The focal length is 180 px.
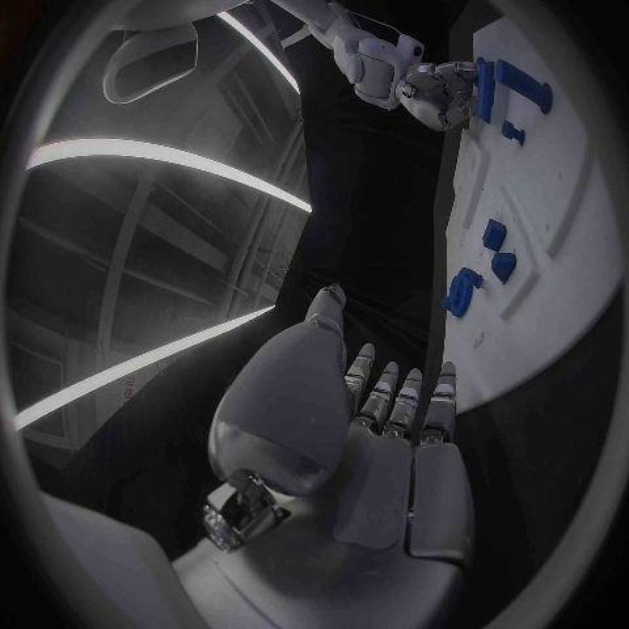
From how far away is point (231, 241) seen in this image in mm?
2435

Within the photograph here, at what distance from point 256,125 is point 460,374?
3.49 metres

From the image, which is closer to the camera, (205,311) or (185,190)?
(185,190)

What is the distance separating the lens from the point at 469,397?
0.400ft

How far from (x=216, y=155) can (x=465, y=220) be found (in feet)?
9.52

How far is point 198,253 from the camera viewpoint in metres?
1.96

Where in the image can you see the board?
(551, 223)

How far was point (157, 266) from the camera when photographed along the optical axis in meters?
1.62

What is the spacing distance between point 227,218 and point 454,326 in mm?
2832

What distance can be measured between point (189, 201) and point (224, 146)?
868 mm

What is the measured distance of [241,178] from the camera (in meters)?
1.58

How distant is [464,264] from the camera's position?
20.0cm

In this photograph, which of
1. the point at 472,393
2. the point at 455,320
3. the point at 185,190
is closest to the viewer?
the point at 472,393

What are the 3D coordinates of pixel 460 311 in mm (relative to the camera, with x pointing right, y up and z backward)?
(177, 4, -178)

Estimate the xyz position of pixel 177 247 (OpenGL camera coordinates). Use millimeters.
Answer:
(-1686, 663, -1717)

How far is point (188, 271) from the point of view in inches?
77.54

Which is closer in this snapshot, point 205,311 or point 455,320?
point 455,320

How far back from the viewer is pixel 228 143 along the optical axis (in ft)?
6.49
